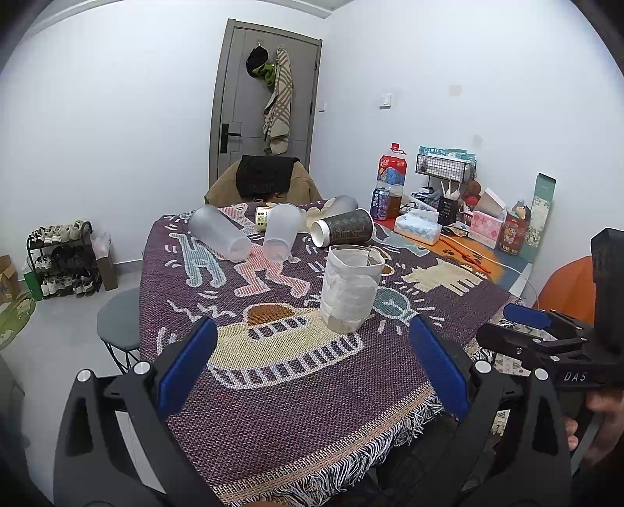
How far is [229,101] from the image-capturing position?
1.532 m

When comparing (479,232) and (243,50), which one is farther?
(243,50)

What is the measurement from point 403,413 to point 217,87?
2.055 meters

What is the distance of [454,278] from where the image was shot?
1.581ft

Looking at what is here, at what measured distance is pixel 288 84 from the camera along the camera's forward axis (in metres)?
1.596

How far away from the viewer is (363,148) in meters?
1.546

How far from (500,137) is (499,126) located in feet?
0.181

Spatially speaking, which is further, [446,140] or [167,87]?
[167,87]

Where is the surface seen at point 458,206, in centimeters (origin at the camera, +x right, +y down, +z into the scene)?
(63.8, -19.3, 89.3)

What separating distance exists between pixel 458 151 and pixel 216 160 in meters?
1.662

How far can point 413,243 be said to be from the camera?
0.640m

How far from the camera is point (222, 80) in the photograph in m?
1.415

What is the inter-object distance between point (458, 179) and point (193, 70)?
189.4cm

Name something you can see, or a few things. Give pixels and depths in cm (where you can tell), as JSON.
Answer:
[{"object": "patterned cloth", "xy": [273, 390], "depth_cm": 21.6}, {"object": "clear plastic cup", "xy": [351, 291]}]

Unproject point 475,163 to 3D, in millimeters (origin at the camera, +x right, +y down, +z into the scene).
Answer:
(782, -415, 892)

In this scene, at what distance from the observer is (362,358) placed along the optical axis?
0.887 ft

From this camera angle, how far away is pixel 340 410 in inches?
7.87

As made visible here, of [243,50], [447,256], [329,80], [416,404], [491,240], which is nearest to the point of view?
[416,404]
